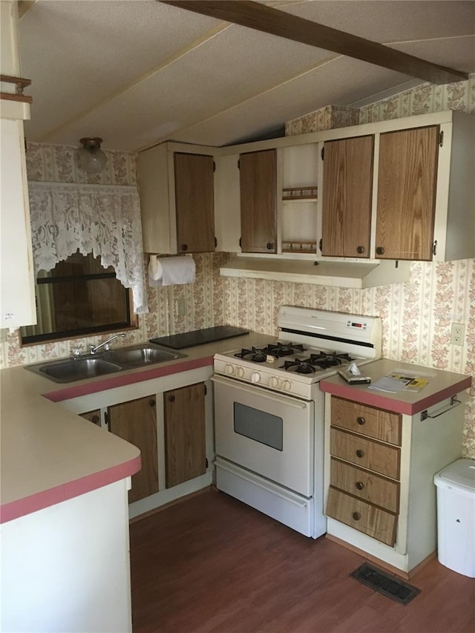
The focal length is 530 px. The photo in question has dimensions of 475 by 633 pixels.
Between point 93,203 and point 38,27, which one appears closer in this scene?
point 38,27

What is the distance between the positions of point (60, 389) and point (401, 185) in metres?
1.97

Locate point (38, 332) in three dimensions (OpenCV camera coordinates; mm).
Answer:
(-1202, 98, 3203)

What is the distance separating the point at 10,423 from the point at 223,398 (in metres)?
1.40

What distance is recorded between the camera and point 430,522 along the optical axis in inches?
107

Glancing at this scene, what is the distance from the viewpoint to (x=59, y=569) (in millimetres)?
1761

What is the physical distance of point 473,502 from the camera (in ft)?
8.27

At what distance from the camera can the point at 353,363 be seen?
285 cm

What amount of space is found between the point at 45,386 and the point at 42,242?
0.87 meters

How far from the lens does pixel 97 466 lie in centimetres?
176

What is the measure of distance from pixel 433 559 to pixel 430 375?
37.1 inches

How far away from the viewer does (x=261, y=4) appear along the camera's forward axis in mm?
1771

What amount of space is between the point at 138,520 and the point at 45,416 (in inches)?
47.0

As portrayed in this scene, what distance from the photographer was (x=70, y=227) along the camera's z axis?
3.13 m

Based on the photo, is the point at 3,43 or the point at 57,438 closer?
the point at 3,43

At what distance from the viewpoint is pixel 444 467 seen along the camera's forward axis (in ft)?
8.97

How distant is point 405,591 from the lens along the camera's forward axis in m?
2.48

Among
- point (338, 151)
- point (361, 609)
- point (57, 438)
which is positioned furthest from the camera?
point (338, 151)

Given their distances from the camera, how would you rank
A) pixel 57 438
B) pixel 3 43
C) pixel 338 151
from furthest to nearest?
1. pixel 338 151
2. pixel 57 438
3. pixel 3 43

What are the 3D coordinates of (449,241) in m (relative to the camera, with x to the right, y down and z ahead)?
(0.99, -0.35, 2.49)

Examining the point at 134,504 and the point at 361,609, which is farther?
the point at 134,504

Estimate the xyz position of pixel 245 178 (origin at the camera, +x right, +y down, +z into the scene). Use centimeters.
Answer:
(5, -88, 339)

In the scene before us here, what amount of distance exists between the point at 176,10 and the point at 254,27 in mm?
284
